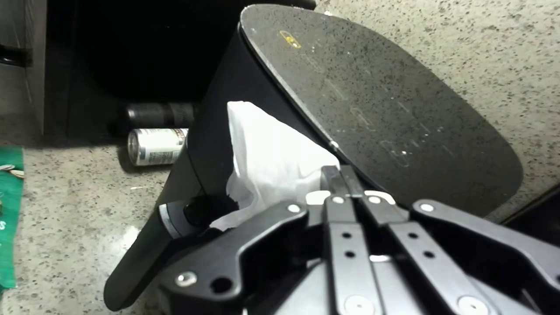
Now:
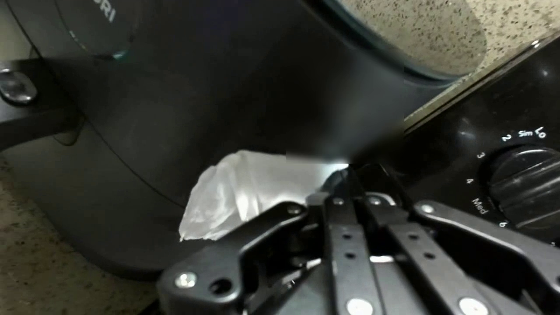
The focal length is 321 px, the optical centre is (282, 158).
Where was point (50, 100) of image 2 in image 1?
[209, 221]
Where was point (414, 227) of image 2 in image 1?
on the gripper
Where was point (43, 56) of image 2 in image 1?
[207, 193]
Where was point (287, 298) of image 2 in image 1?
on the gripper
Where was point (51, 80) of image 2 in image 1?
[210, 208]
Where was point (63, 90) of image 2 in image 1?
[215, 214]
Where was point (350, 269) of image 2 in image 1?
on the gripper
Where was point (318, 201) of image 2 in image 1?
on the gripper
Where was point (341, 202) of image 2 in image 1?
on the gripper
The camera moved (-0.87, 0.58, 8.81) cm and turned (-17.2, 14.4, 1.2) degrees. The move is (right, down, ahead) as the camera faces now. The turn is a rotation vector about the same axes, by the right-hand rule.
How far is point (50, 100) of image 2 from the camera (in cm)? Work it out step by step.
In image 1: (209, 221)
Lens distortion: small
Without the rotation = (209, 221) rotated by (17.2, -14.4, -1.2) degrees = (119, 127)
Parallax in x = 119 - 50 = 69 px
Pixels from centre = 119 - 282 = -163 px
Depth = (focal length * move right - pixels from centre * move ahead) / parallax = (321 * (-0.87) - (-163) * 8.81) / 69 = (-279.27 - (-1436.03)) / 69 = 1156.76 / 69 = 16.8 cm
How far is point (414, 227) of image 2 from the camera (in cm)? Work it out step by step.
In image 1: it moves with the camera, so can't triangulate
Depth ≈ 10.2 cm
